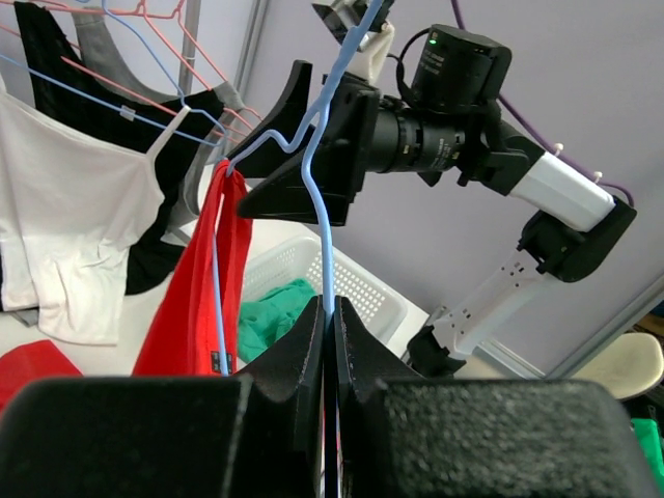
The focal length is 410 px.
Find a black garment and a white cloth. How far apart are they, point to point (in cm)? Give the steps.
Black garment: at (153, 258), depth ≈ 73.6 cm
White cloth: at (81, 196), depth ≈ 64.2 cm
Offset in the image plane ≈ 12.4 cm
Depth offset = 73.6 - 64.2 = 9.4 cm
Distance = √(offset in the image plane² + depth offset²) = √(12.4² + 9.4²) = 15.6 cm
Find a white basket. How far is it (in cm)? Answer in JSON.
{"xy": [294, 259], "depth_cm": 81.8}
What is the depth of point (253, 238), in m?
0.936
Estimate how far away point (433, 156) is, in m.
0.345
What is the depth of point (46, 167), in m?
0.604
